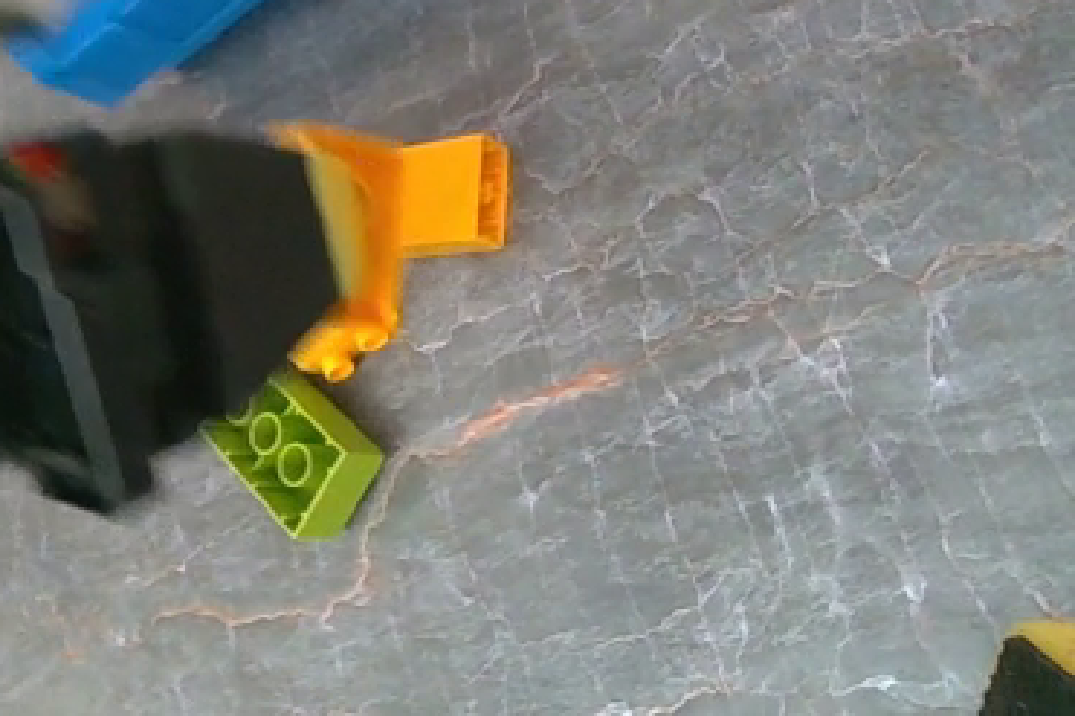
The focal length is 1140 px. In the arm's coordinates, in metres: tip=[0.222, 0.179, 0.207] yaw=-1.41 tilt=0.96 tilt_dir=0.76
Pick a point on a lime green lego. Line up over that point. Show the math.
Lime green lego: at (291, 444)
Spot straight below the gripper: (996, 618)
Error right in the picture ≈ -0.184 m
Error up in the picture ≈ 0.049 m
Picture right, in the arm's axes = (cos(yaw), sin(yaw)) = (cos(-1.41), sin(-1.41)) = (0.160, -0.987)
Picture up, in the arm's axes = (-sin(yaw), cos(yaw)) = (0.987, 0.160)
Move = error right × picture right + error up × picture up = -0.184 × (0.160, -0.987) + 0.049 × (0.987, 0.160) = (0.019, 0.189) m
Target = tip + move = (0.222, 0.179) + (0.019, 0.189) = (0.241, 0.368) m
Length of the move = √(0.019² + 0.189²) = 0.190 m
Lined up to begin with (within 0.02 m)? 0.190 ≥ 0.02, so no
